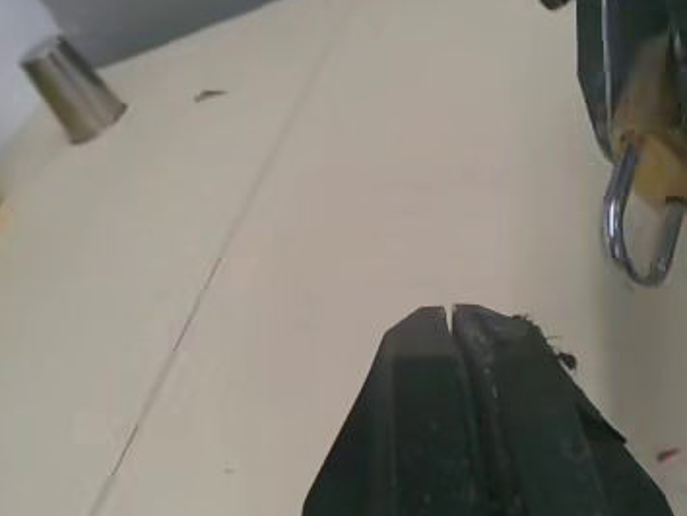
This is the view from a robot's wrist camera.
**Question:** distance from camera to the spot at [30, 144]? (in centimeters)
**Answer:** 70.8 centimeters

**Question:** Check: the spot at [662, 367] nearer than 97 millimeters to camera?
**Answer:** no

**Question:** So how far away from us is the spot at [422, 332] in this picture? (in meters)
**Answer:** 0.085 meters

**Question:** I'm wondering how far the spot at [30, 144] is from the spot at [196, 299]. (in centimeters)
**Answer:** 41.7 centimeters

